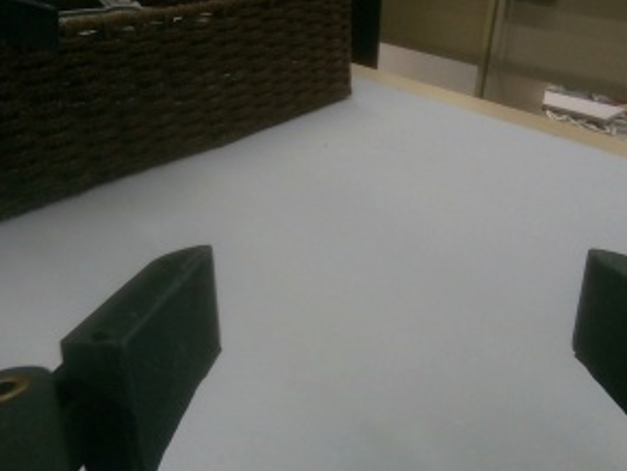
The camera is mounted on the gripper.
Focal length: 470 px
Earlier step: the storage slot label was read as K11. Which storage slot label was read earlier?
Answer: K11
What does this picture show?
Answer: Two dark gripper fingers are held open over a bare white tabletop, with a brown woven basket at the upper left.
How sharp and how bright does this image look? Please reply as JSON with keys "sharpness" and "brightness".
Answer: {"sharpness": "slightly soft", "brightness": "dim"}
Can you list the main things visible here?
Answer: Woven basket, white tabletop, dark gripper fingers
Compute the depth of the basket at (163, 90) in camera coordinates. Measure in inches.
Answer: The depth of the basket at (163, 90) is 15.6 in.
